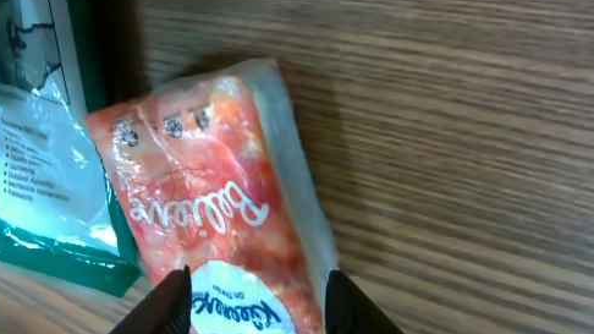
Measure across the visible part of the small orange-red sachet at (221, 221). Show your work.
Physical size ≈ 5.4 cm
Edge pixels: (138, 247), (316, 192)
Size in pixels = √((316 − 138)² + (247 − 192)²) = 186 px
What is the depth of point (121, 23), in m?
0.12
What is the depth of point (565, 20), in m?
0.08
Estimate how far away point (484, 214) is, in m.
0.10
